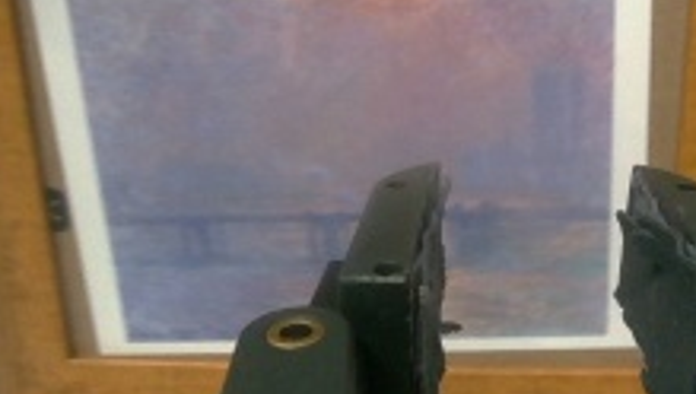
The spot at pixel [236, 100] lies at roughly 8.4 in from the camera.
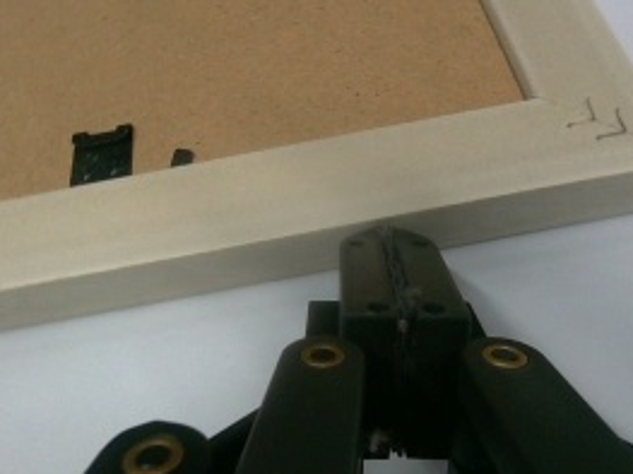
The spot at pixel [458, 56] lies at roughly 6.6 in from the camera.
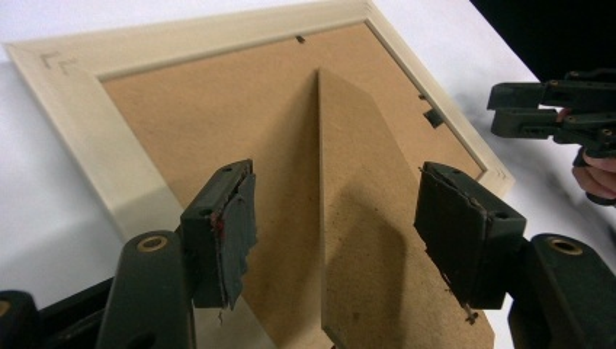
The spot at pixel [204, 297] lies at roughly 3.0 in from the camera.
